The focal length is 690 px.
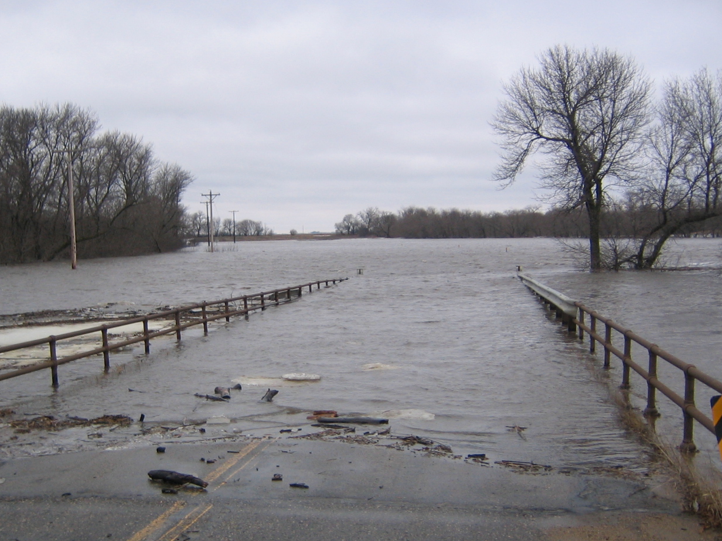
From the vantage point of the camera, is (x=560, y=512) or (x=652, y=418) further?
(x=652, y=418)

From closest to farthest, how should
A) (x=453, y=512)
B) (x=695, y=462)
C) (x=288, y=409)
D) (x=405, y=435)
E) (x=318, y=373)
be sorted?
(x=453, y=512) < (x=695, y=462) < (x=405, y=435) < (x=288, y=409) < (x=318, y=373)

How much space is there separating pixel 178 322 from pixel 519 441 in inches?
390

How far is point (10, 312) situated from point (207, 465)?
22.6 metres

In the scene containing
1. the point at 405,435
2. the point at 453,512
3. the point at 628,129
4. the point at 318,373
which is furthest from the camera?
the point at 628,129

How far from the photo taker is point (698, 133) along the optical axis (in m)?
43.0

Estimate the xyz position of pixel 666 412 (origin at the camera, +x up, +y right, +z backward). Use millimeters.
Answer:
(-1863, 3970, -9189)

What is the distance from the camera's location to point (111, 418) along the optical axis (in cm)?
845

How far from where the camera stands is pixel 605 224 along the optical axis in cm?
4785

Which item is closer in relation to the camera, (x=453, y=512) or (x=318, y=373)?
(x=453, y=512)

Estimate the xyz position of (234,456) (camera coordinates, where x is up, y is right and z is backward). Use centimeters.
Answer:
(-183, -124, -663)

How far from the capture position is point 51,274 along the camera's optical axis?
53719mm

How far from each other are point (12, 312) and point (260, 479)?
74.9 ft

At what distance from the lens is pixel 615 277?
1625 inches

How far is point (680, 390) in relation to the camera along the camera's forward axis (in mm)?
10982

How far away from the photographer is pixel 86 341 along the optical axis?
1587 cm

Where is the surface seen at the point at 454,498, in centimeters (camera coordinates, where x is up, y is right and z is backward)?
(-180, 73, -541)

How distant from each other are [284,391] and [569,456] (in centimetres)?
470

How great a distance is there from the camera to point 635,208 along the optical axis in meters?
46.1

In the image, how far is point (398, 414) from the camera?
29.0 ft

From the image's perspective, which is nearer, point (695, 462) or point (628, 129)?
point (695, 462)

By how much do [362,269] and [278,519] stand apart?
52.2 m

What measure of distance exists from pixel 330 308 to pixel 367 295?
7.11 meters
